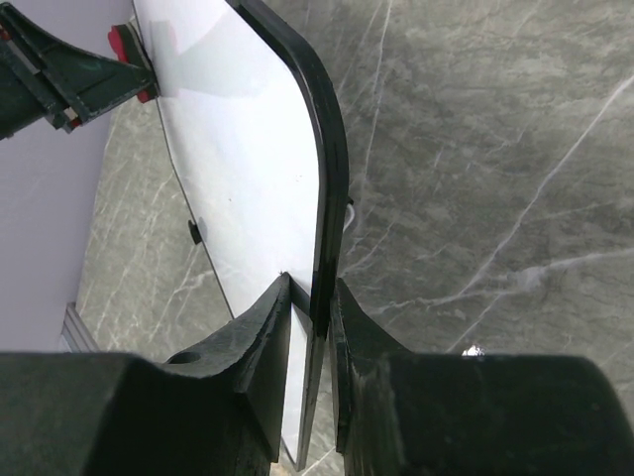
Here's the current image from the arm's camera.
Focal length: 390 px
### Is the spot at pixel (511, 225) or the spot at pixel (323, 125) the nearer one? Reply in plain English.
The spot at pixel (323, 125), I think.

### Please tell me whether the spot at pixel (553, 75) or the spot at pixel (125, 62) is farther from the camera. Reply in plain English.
It would be the spot at pixel (125, 62).

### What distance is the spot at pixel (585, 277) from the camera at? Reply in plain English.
0.232 m, roughly.

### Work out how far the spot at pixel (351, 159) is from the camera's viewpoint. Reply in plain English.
That's 0.347 m.

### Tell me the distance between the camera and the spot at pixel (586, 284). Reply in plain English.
Depth: 0.231 m.

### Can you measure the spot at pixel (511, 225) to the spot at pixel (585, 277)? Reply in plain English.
Roughly 0.053 m.

